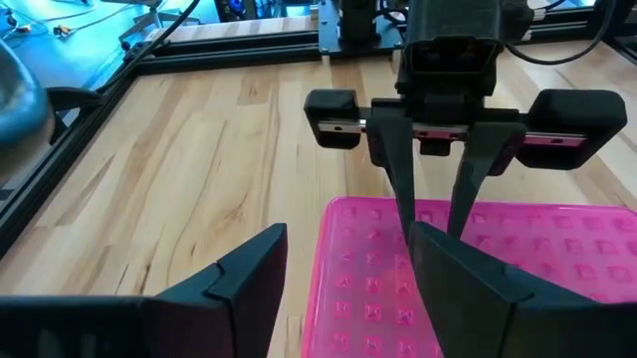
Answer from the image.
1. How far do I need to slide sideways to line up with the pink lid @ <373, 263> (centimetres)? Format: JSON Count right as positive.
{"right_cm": 2.3}
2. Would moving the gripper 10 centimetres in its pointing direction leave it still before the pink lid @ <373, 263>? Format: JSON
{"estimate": false}
